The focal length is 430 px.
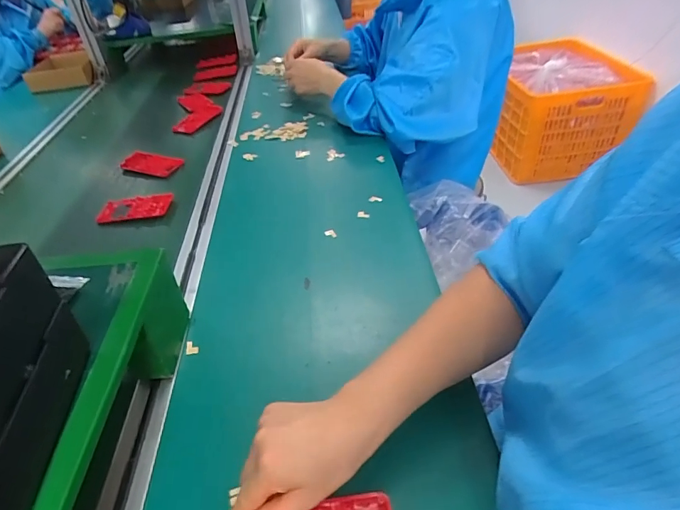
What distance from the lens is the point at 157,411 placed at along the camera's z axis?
41.2cm

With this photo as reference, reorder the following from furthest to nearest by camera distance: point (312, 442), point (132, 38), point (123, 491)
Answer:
1. point (132, 38)
2. point (123, 491)
3. point (312, 442)

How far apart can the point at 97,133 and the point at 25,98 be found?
61.8 cm

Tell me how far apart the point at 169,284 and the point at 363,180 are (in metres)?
0.476

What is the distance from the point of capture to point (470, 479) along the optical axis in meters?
0.356

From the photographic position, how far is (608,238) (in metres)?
0.245

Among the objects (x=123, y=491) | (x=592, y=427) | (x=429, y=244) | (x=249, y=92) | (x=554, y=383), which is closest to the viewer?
(x=592, y=427)

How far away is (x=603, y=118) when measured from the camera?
67.96 inches

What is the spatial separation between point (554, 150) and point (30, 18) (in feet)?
6.696

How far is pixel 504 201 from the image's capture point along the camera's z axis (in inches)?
75.76

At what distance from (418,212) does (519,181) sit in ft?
3.868

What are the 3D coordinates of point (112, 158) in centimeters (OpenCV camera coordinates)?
(-55.3, -23.5, 99.8)

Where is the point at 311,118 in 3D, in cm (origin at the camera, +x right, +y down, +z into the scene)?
(-6.3, -29.0, 91.4)

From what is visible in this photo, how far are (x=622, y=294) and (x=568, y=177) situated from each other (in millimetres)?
1788

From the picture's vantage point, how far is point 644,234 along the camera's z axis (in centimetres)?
23.4

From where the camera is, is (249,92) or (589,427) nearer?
(589,427)

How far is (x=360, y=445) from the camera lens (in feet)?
1.065

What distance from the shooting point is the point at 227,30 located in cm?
135.4

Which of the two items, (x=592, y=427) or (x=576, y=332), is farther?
(x=576, y=332)

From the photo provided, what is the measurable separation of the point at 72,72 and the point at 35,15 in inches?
21.33

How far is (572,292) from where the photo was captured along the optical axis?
270 millimetres

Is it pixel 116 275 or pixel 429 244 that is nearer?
pixel 116 275

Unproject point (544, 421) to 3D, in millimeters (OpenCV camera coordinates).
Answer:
(125, 103, 278)
